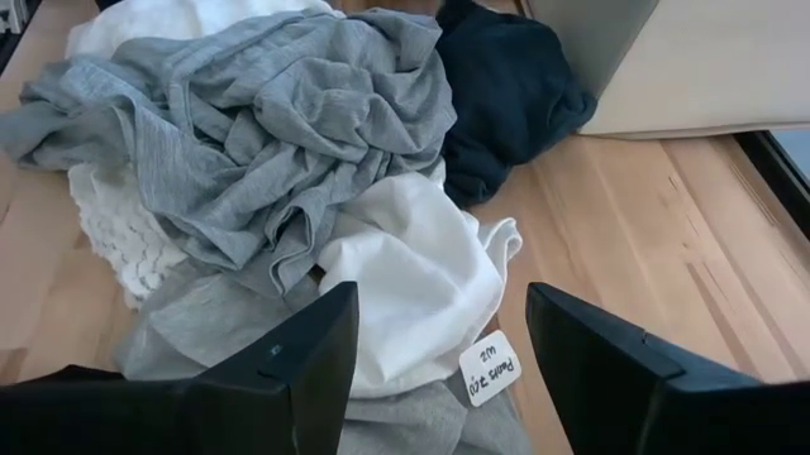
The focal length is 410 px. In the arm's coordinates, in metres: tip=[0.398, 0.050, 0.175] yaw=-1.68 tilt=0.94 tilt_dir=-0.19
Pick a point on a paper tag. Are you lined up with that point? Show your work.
Paper tag: pixel (490, 364)
Where the gripper would land if lowered vertically: (404, 401)
Error right in the picture ~ 0.060 m
Error up in the picture ~ 0.029 m
Picture right, in the arm's axes = (cos(yaw), sin(yaw)) = (cos(-1.68), sin(-1.68)) = (-0.109, -0.994)
Picture up, in the arm's axes = (-sin(yaw), cos(yaw)) = (0.994, -0.109)
Move = error right * picture right + error up * picture up = 0.060 * (-0.109, -0.994) + 0.029 * (0.994, -0.109) = (0.022, -0.063) m
Goal = tip + move = (0.398, 0.050) + (0.022, -0.063) = (0.420, -0.013) m
Distance to move = sqrt(0.022**2 + (-0.063)**2) = 0.067 m
Lined up (within 0.02 m)? 0.067 >= 0.02, so no
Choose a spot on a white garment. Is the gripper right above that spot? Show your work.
White garment: pixel (411, 247)
Where the gripper would land if lowered vertically: (404, 401)
Error right in the picture ~ 0.002 m
Error up in the picture ~ 0.086 m
Picture right, in the arm's axes = (cos(yaw), sin(yaw)) = (cos(-1.68), sin(-1.68)) = (-0.109, -0.994)
Picture up, in the arm's axes = (-sin(yaw), cos(yaw)) = (0.994, -0.109)
Move = error right * picture right + error up * picture up = 0.002 * (-0.109, -0.994) + 0.086 * (0.994, -0.109) = (0.085, -0.011) m
Goal = tip + move = (0.398, 0.050) + (0.085, -0.011) = (0.483, 0.039) m
Distance to move = sqrt(0.085**2 + (-0.011)**2) = 0.086 m
Lined up (within 0.02 m)? 0.086 >= 0.02, so no
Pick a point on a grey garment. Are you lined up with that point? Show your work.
Grey garment: pixel (262, 115)
Where the gripper would land if lowered vertically: (404, 401)
Error right in the picture ~ -0.101 m
Error up in the picture ~ 0.166 m
Picture right, in the arm's axes = (cos(yaw), sin(yaw)) = (cos(-1.68), sin(-1.68)) = (-0.109, -0.994)
Picture up, in the arm's axes = (-sin(yaw), cos(yaw)) = (0.994, -0.109)
Move = error right * picture right + error up * picture up = -0.101 * (-0.109, -0.994) + 0.166 * (0.994, -0.109) = (0.176, 0.082) m
Goal = tip + move = (0.398, 0.050) + (0.176, 0.082) = (0.574, 0.132) m
Distance to move = sqrt(0.176**2 + 0.082**2) = 0.194 m
Lined up (within 0.02 m)? 0.194 >= 0.02, so no
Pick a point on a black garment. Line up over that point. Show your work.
Black garment: pixel (524, 105)
Where the gripper would land if lowered vertically: (404, 401)
Error right in the picture ~ 0.094 m
Error up in the picture ~ 0.224 m
Picture right, in the arm's axes = (cos(yaw), sin(yaw)) = (cos(-1.68), sin(-1.68)) = (-0.109, -0.994)
Picture up, in the arm's axes = (-sin(yaw), cos(yaw)) = (0.994, -0.109)
Move = error right * picture right + error up * picture up = 0.094 * (-0.109, -0.994) + 0.224 * (0.994, -0.109) = (0.212, -0.118) m
Goal = tip + move = (0.398, 0.050) + (0.212, -0.118) = (0.610, -0.068) m
Distance to move = sqrt(0.212**2 + (-0.118)**2) = 0.243 m
Lined up to begin with (within 0.02 m)? 0.243 >= 0.02, so no
